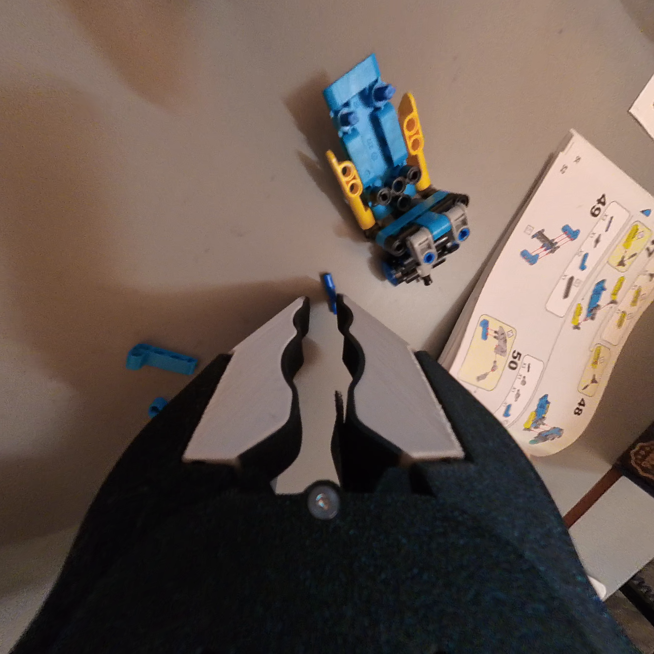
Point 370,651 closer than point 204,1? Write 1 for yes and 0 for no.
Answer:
1
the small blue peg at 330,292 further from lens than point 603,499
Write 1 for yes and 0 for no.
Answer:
0
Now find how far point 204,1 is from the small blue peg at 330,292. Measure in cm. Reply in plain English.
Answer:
The straight-line distance between the small blue peg at 330,292 and point 204,1 is 13 centimetres.
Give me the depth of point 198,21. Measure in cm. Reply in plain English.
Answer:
Point 198,21 appears at a camera distance of 11 centimetres.
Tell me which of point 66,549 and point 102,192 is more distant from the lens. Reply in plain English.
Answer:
Of point 66,549 and point 102,192, the one sitting further away is point 66,549.
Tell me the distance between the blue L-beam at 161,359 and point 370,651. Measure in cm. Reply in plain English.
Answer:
The 3D distance between the blue L-beam at 161,359 and point 370,651 comes to 15 centimetres.
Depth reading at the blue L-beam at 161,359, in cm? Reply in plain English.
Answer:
The distance from the camera to the blue L-beam at 161,359 comes out to 15 centimetres.
